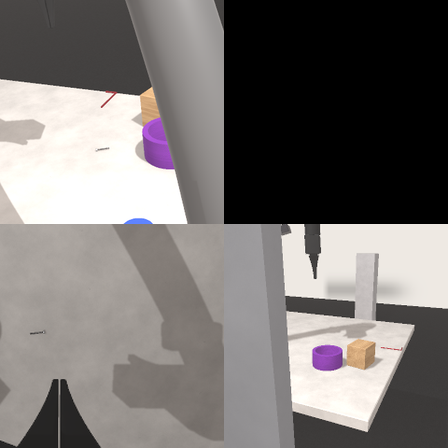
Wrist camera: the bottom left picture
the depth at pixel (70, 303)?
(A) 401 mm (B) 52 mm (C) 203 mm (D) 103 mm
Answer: A
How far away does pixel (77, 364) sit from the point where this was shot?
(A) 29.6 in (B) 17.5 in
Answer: B
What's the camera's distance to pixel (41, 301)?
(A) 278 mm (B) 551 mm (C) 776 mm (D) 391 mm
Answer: D
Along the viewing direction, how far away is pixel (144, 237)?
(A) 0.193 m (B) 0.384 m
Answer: B
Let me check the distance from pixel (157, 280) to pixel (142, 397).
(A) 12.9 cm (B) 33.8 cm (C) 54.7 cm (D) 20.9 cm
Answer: D
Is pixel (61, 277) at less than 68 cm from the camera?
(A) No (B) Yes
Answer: B
